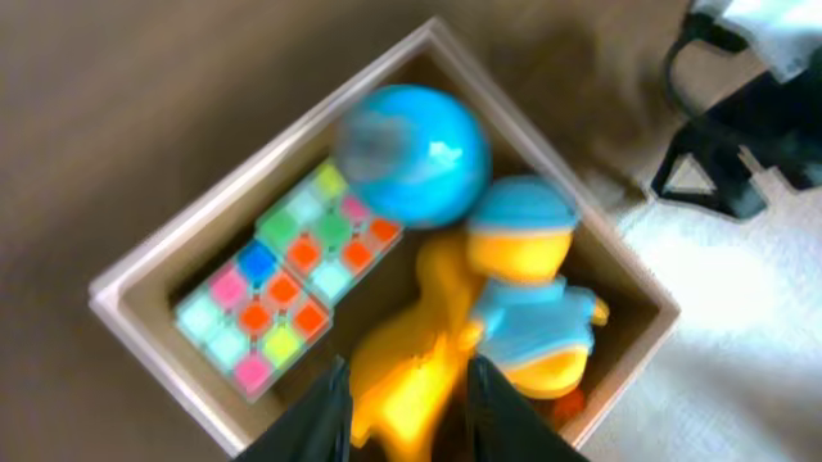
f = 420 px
How long is the blue cap seen at <523, 204> please? 1.8 inches
please estimate depth for the multicoloured checkered block seen at <324, 232> 8.7 inches
